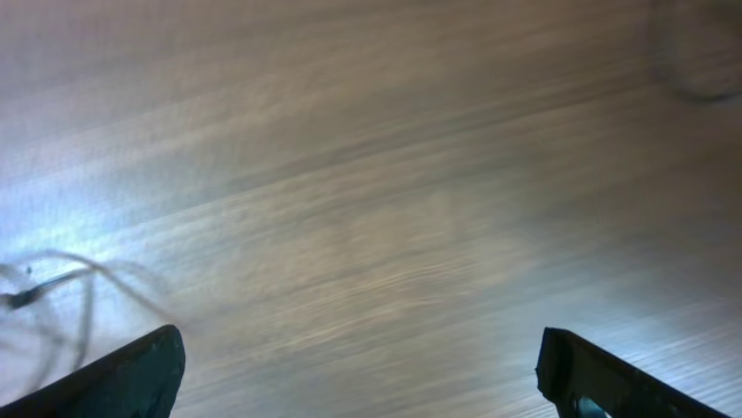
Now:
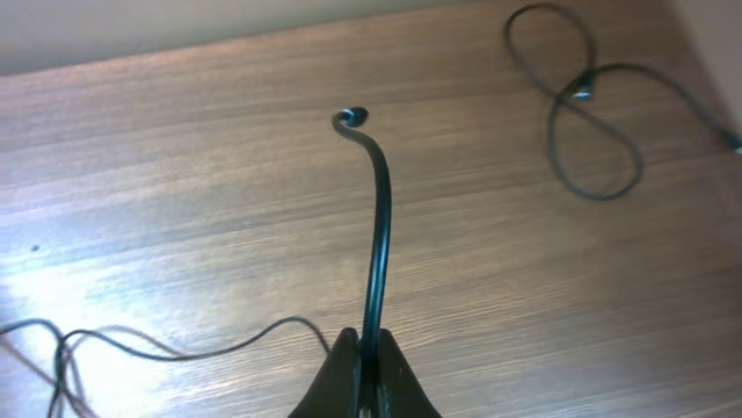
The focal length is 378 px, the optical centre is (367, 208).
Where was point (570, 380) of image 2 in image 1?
[663, 292]
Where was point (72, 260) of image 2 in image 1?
[132, 223]
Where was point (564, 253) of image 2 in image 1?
[664, 166]
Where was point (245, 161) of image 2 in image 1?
[305, 87]
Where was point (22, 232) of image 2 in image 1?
[65, 197]
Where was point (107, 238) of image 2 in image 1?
[164, 194]
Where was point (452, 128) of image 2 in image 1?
[545, 24]
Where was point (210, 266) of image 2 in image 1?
[288, 214]
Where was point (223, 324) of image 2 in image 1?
[314, 274]
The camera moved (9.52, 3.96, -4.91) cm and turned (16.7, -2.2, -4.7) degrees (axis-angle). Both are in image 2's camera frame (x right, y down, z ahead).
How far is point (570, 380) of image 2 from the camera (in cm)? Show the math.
In image 1: (663, 292)
Lens distortion: small
Without the rotation = (663, 292) rotated by (-16.7, 2.2, 4.7) degrees = (715, 455)
Parallax in x = 715 - 570 = 145 px
Pixels from centre = 715 - 367 = 348 px
Depth = (focal length * move right - pixels from centre * move ahead) / parallax = (378 * 9.52 - 348 * (-4.91)) / 145 = (3598.56 - (-1708.68)) / 145 = 5307.24 / 145 = 36.6 cm
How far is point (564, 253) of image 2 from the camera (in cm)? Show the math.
In image 1: (664, 166)
Lens distortion: small
Without the rotation = (664, 166) rotated by (-16.7, 2.2, 4.7) degrees = (693, 304)
Parallax in x = 693 - 564 = 129 px
Pixels from centre = 693 - 367 = 326 px
Depth = (focal length * move right - pixels from centre * move ahead) / parallax = (378 * 9.52 - 326 * (-4.91)) / 129 = (3598.56 - (-1600.66)) / 129 = 5199.22 / 129 = 40.3 cm
